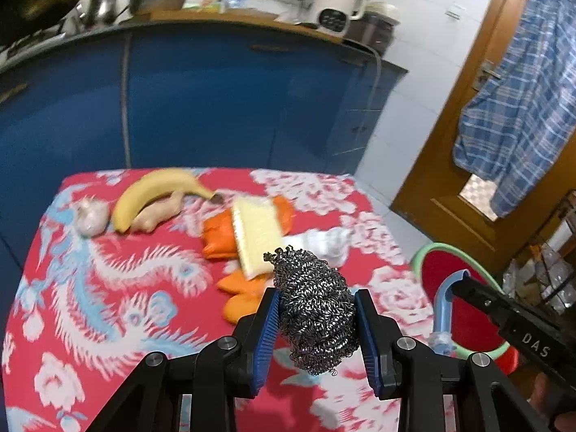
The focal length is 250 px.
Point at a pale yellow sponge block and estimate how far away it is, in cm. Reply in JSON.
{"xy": [257, 233], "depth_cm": 25.9}
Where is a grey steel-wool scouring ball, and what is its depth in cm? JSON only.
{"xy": [315, 306], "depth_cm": 10.7}
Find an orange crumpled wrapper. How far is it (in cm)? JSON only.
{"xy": [218, 243], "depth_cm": 25.7}
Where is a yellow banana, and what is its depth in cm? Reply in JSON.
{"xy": [157, 192], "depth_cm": 29.0}
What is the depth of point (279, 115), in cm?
72.1
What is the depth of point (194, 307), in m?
0.223
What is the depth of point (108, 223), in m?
0.246
